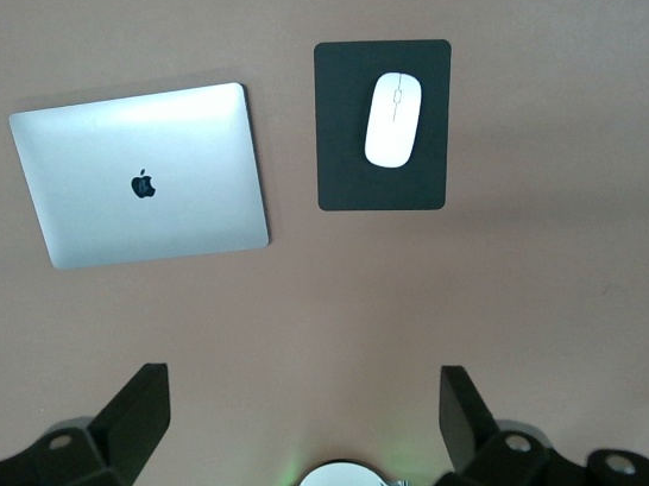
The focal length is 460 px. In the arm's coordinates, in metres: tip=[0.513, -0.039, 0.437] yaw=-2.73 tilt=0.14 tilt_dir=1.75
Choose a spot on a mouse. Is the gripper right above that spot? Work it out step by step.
Mouse: pixel (396, 100)
Where the gripper would land: (336, 186)
Gap right in the picture ≈ 0.074 m
Gap up in the picture ≈ 0.106 m
Picture right, in the arm's axes = (cos(yaw), sin(yaw)) = (cos(-2.73), sin(-2.73)) = (-0.916, -0.400)
Picture up, in the arm's axes = (-sin(yaw), cos(yaw)) = (0.400, -0.916)
Move = gap right × picture right + gap up × picture up = 0.074 × (-0.916, -0.400) + 0.106 × (0.400, -0.916) = (-0.025, -0.127) m
Goal = tip + move = (0.513, -0.039) + (-0.025, -0.127) = (0.488, -0.166) m
Distance to move = √((-0.025)² + (-0.127)²) = 0.129 m
Lined up (within 0.02 m)? 0.129 ≥ 0.02, so no
